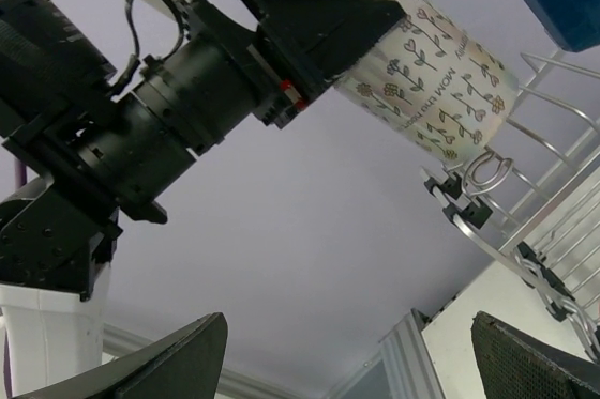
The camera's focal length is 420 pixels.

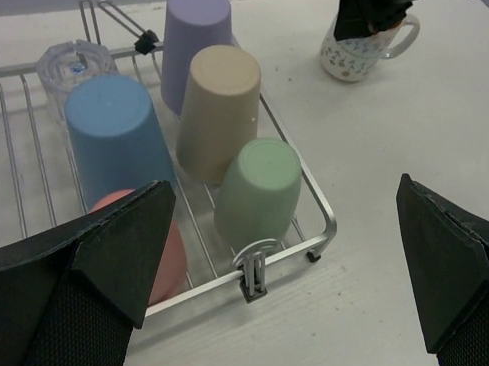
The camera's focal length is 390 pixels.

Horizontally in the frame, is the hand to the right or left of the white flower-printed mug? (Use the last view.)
Left.
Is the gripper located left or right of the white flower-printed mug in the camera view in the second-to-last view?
Left.
